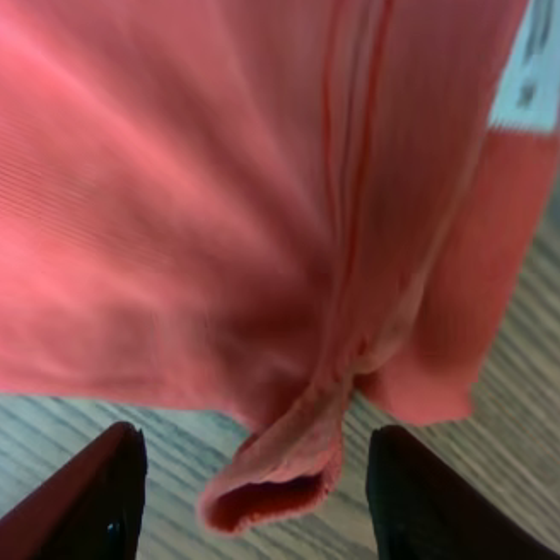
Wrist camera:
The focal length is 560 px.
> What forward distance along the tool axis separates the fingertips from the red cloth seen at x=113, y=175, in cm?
5.3
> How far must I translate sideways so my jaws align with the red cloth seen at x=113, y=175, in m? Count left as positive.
0.033
